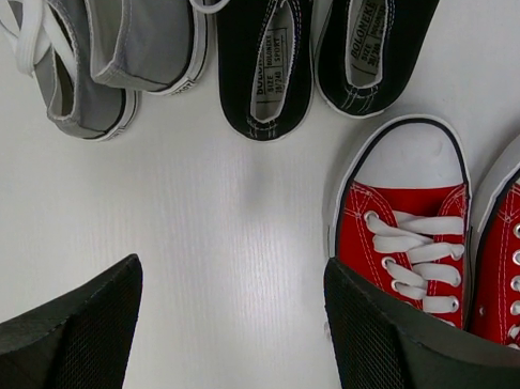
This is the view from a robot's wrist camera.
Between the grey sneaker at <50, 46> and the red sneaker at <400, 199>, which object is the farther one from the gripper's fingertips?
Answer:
The grey sneaker
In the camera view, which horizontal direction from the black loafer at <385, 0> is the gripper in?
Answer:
Left
